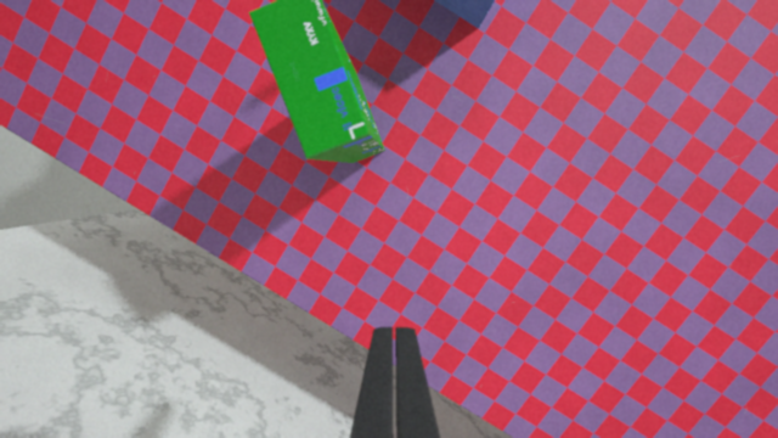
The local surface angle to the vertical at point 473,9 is 0°.
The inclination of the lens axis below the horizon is 82°.
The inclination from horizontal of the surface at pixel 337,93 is 0°.
